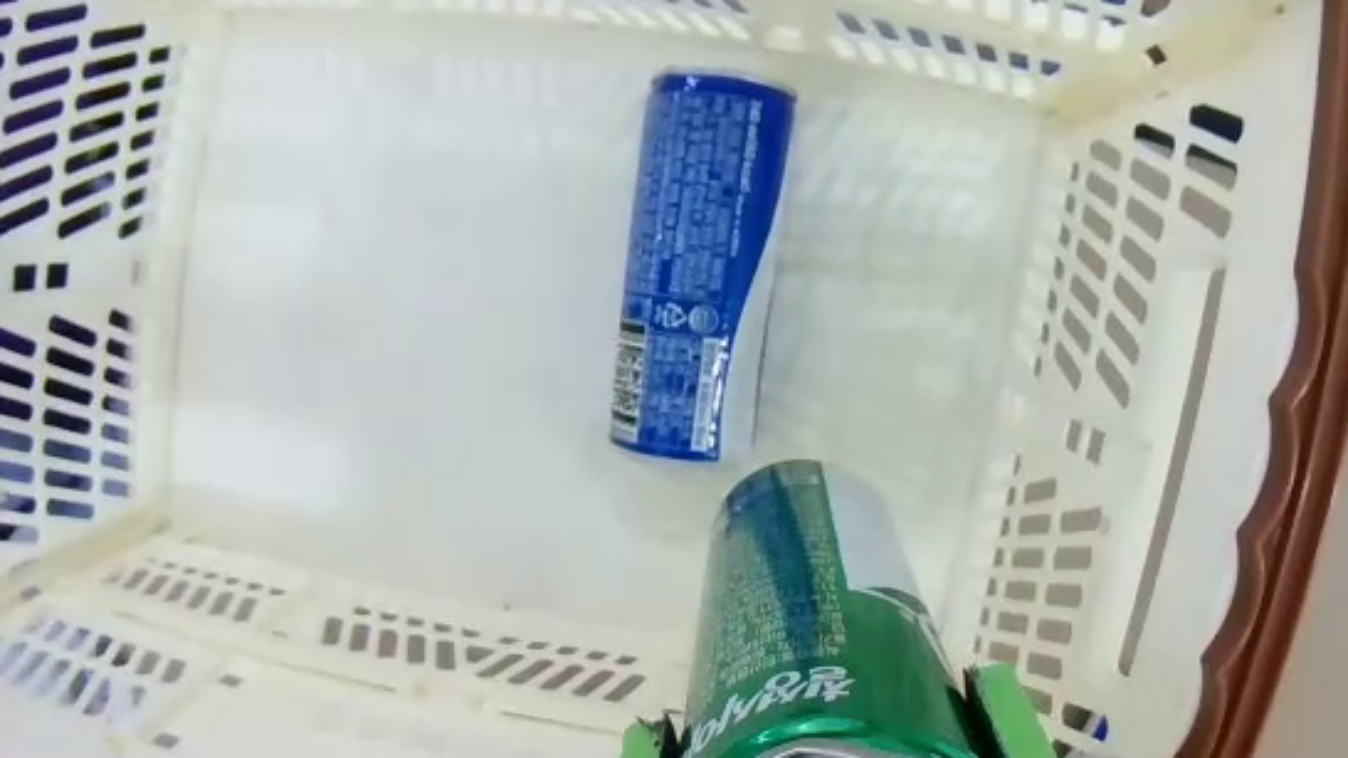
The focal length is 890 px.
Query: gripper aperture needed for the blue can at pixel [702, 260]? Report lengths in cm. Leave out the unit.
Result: 4.4
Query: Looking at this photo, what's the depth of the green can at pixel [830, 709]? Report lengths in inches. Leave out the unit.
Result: 4.3
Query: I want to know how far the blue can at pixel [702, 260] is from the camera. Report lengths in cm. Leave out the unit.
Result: 28.4
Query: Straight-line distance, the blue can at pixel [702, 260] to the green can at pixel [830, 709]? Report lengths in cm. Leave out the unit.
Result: 20.1
